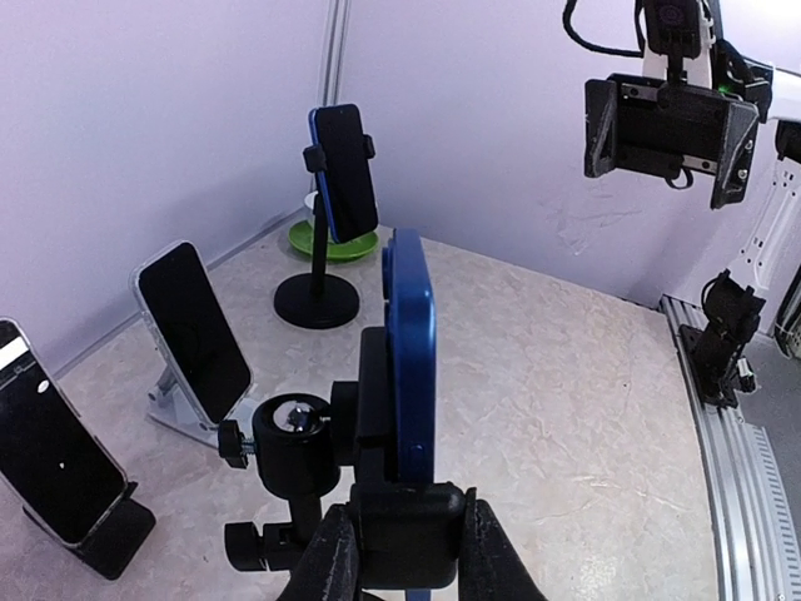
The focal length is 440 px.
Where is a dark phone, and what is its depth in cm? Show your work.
Position in the image: (346, 182)
Edges: (331, 107), (354, 237)
Size in pixels = √((354 - 331)² + (237 - 107)²) = 132 px
True size ≈ 14.2 cm
Distance = focal length × true size / size in pixels = 440 × 14.2 / 132 = 47.3 cm
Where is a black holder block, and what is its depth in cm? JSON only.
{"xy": [113, 545], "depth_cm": 25.1}
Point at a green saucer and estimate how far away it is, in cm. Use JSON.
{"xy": [302, 232], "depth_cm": 71.9}
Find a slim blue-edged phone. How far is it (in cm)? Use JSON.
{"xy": [409, 319], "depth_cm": 7.9}
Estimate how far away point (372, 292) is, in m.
0.622
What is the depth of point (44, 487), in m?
0.200
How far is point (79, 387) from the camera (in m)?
0.378
